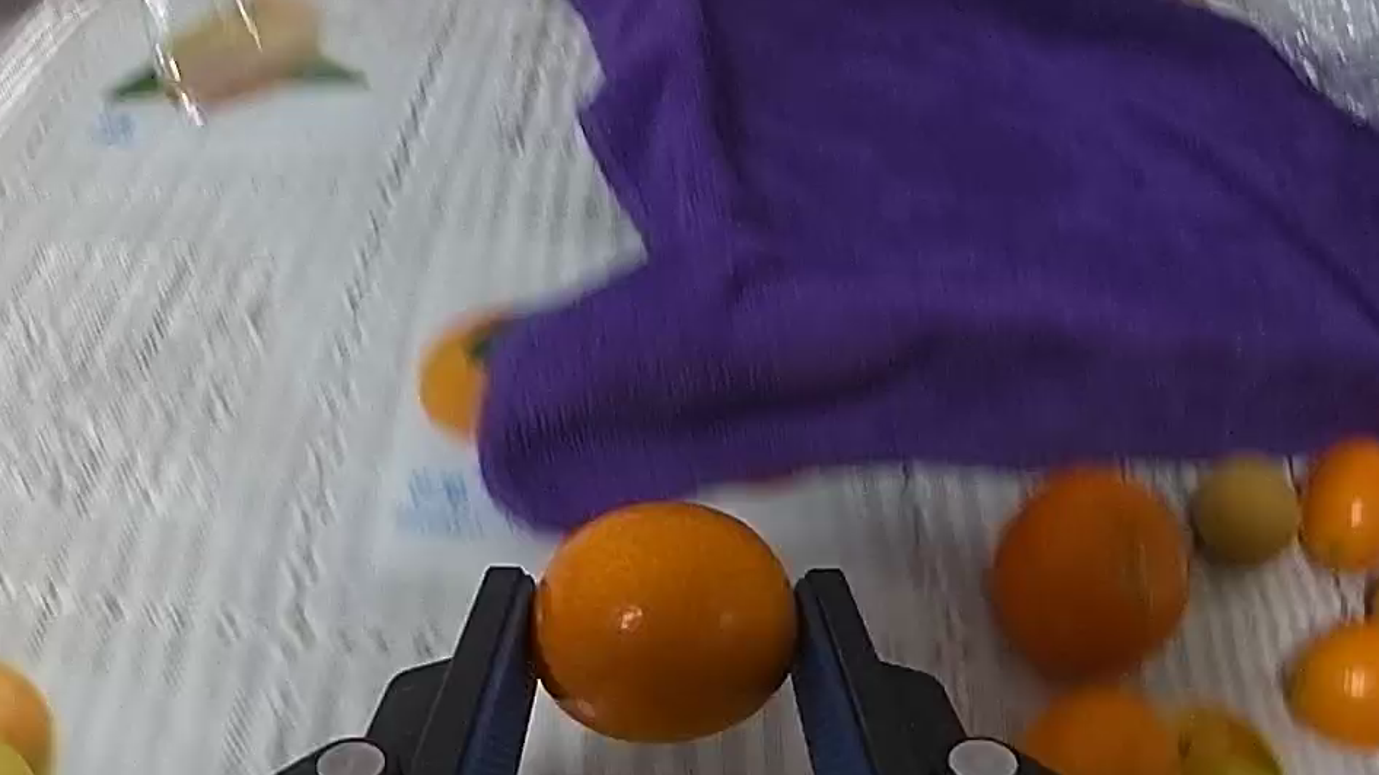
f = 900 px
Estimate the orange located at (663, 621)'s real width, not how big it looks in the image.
Roughly 3.2 centimetres.
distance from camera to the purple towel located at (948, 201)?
It's about 24.6 centimetres away.
